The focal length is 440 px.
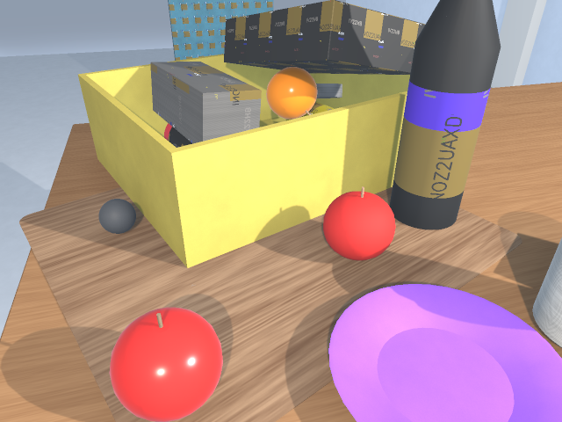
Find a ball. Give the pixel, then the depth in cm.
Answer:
(117, 215), 44.4 cm

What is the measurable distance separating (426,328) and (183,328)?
7.70 inches

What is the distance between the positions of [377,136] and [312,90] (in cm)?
14.0

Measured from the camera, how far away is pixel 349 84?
0.716 metres

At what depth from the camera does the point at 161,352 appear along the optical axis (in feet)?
0.836

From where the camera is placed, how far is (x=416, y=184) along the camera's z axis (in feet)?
1.492

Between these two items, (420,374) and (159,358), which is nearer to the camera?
(159,358)

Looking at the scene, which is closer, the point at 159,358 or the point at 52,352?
the point at 159,358

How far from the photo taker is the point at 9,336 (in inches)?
13.63

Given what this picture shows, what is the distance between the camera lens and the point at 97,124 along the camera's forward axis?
1.818ft

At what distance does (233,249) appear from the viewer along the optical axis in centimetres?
44.2

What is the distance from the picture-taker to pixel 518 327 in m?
0.333

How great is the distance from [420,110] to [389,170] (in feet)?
0.418

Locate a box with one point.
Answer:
(203,100)

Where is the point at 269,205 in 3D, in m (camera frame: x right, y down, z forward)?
(-0.012, -0.006, 0.445)

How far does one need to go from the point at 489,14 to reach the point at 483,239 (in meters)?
0.220

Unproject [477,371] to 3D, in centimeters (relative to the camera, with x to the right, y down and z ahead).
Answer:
(14.2, 11.6, 31.4)

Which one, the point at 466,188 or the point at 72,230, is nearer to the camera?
the point at 72,230

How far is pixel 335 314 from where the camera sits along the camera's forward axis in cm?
36.7
